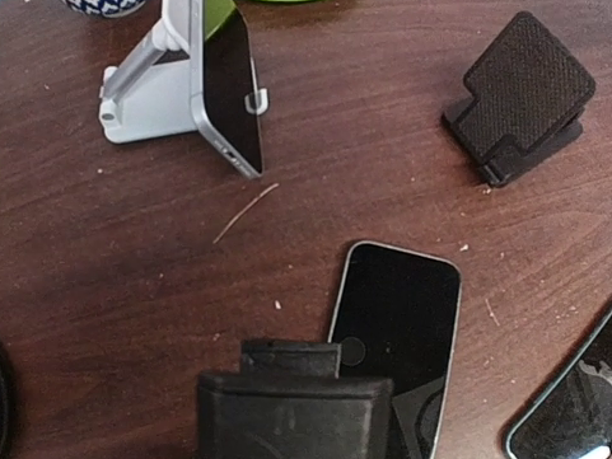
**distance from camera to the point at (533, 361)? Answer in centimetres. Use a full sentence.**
The depth of the point at (533, 361) is 23.3 cm.

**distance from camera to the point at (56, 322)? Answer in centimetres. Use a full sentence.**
The depth of the point at (56, 322) is 22.8 cm.

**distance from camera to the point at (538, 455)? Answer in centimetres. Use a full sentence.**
The depth of the point at (538, 455) is 20.4 cm.

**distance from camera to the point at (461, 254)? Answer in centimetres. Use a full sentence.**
The depth of the point at (461, 254) is 25.7 cm.

